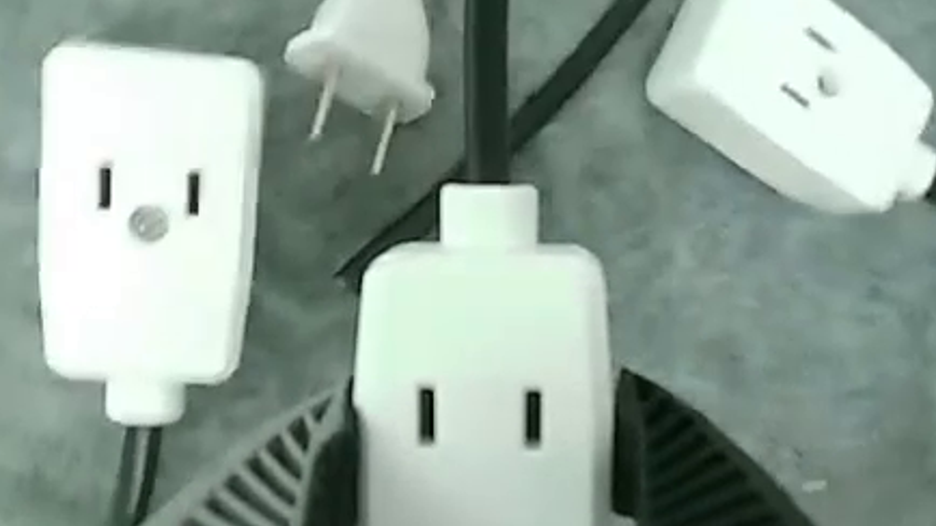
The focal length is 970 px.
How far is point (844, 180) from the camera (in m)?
0.179
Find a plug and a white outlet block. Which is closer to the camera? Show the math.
Plug: pixel (766, 70), depth: about 17.4 cm
White outlet block: pixel (484, 393), depth: about 11.2 cm
Depths: 11.2 < 17.4
Answer: white outlet block
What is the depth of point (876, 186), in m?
0.182
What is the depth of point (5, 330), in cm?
15.5
